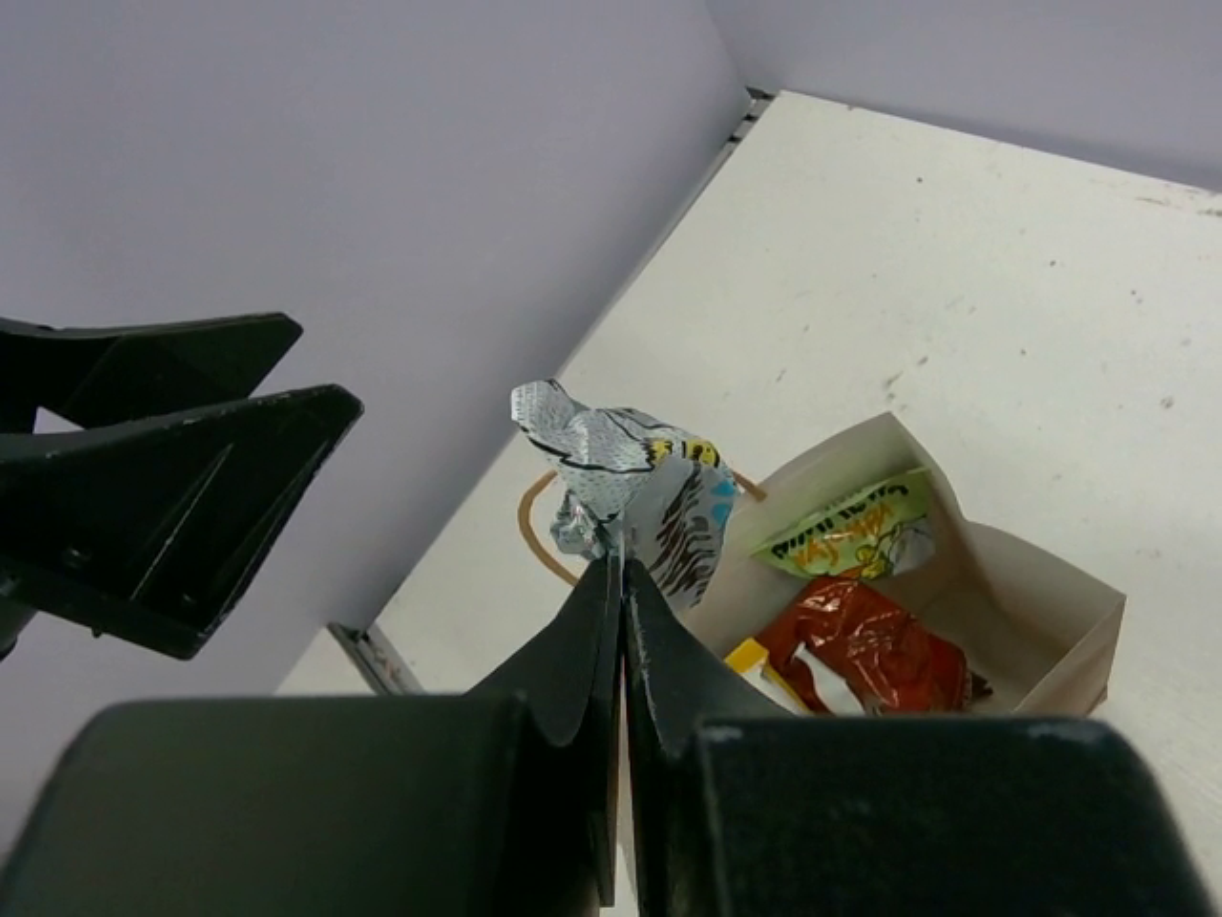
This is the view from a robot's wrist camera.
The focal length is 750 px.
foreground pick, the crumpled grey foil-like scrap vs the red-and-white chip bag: crumpled grey foil-like scrap
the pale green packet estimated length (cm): 7.2
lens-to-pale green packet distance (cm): 35.0
